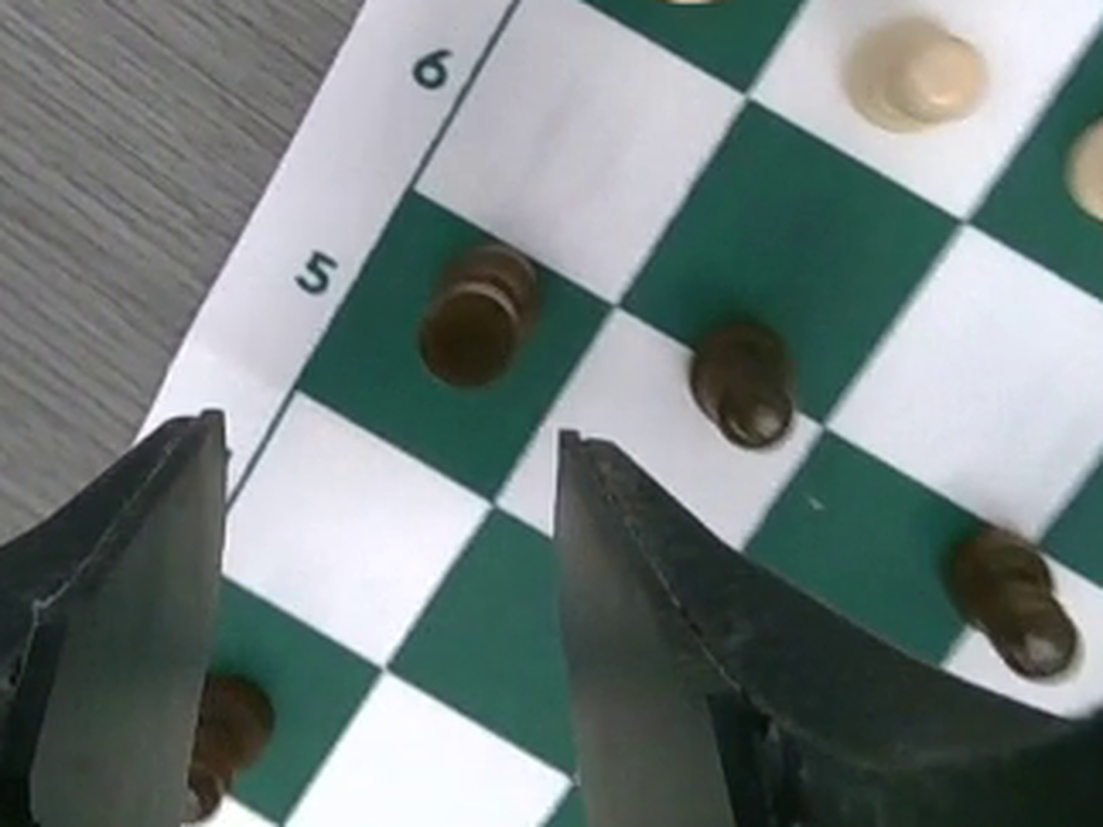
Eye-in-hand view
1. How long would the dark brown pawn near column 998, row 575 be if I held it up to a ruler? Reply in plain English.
Looks like 1.0 in.
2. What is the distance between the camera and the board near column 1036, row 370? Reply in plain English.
It's 7.8 in away.
